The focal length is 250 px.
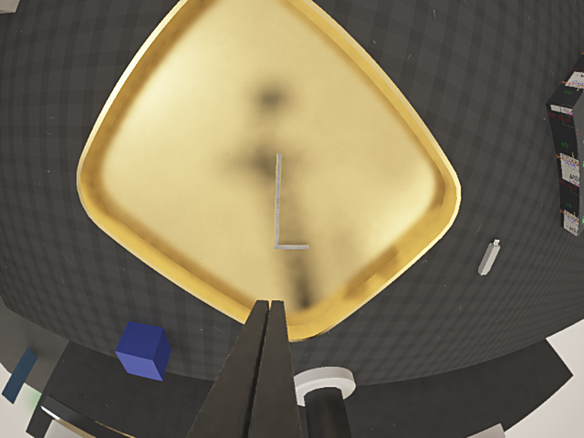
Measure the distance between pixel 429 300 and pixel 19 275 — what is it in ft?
1.68

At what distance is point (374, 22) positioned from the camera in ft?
0.42

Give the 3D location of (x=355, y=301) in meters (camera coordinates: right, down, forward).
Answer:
(0.055, 0.072, 0.209)

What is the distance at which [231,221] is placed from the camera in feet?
0.59

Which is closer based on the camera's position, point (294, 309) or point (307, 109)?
point (307, 109)

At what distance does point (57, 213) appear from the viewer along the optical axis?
0.16m

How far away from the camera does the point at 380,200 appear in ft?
0.59

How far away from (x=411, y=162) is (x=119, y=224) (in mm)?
227

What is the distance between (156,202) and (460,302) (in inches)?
13.29

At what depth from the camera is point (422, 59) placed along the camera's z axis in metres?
0.14

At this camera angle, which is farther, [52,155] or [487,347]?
[487,347]

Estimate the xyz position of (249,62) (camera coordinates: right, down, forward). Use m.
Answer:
(-0.026, -0.095, 0.134)

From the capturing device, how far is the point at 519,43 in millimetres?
126

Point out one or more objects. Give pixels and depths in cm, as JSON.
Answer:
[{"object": "hex key", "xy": [277, 210], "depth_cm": 17.5}, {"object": "plug", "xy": [489, 257], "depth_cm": 21.6}, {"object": "cube", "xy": [144, 350], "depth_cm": 19.7}, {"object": "tray", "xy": [222, 144], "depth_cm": 15.5}]

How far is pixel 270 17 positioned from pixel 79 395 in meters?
0.70

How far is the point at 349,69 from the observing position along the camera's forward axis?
14.0 centimetres

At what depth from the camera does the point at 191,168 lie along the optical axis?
16.0 cm

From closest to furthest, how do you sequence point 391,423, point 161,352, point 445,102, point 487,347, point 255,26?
1. point 255,26
2. point 445,102
3. point 161,352
4. point 487,347
5. point 391,423
